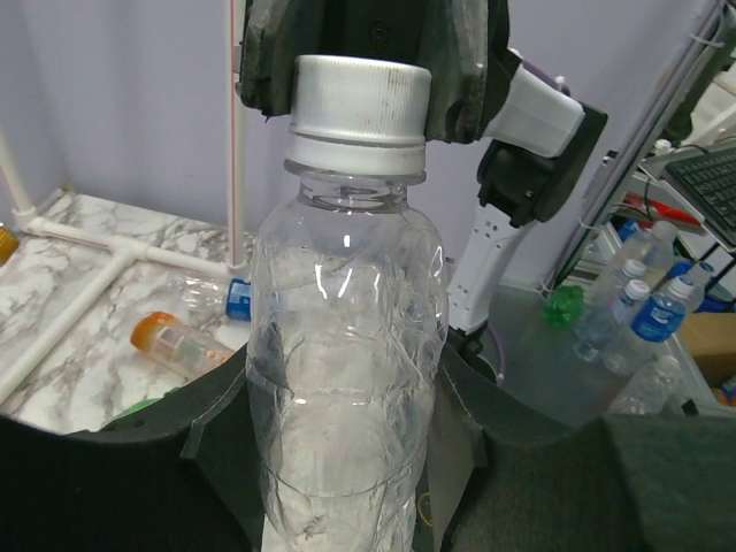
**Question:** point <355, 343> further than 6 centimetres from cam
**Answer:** yes

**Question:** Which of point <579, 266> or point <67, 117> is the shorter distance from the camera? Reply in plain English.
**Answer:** That would be point <67, 117>.

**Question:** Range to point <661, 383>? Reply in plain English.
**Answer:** The depth is 77.8 centimetres.

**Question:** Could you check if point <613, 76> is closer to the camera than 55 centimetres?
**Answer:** no

